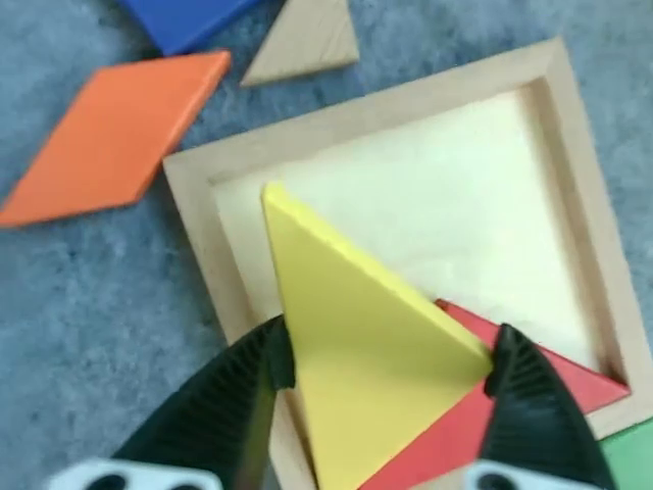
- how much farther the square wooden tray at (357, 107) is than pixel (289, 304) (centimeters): 2.2
